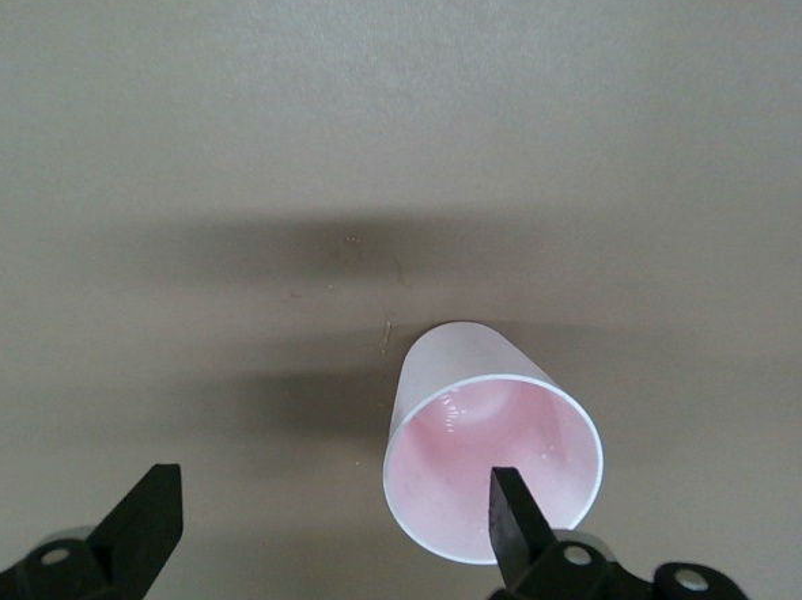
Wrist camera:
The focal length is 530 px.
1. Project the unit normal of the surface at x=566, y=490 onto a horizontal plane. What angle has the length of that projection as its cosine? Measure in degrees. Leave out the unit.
6
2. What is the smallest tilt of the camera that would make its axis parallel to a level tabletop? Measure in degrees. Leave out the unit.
72
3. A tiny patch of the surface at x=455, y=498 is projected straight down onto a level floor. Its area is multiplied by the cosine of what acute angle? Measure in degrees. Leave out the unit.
74
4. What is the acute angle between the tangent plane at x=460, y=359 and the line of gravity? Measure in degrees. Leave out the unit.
6
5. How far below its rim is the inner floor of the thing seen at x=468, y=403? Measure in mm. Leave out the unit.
75
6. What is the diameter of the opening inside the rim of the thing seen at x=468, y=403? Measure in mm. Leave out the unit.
74
